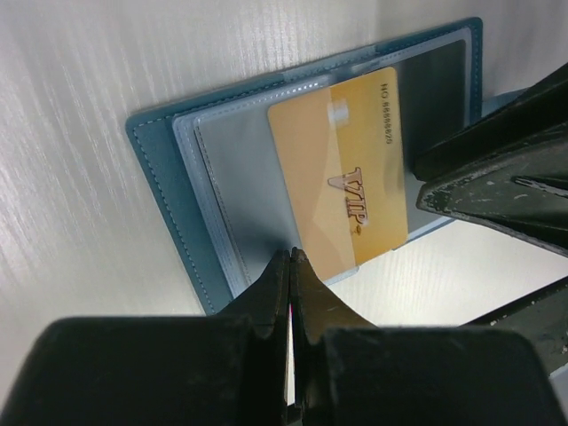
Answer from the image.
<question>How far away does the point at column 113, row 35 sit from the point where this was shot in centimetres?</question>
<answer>10.5</answer>
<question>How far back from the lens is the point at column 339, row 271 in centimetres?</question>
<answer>16.7</answer>
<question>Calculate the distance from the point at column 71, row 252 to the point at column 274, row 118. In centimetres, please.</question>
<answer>9.0</answer>
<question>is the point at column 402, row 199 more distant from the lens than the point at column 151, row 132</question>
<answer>yep</answer>
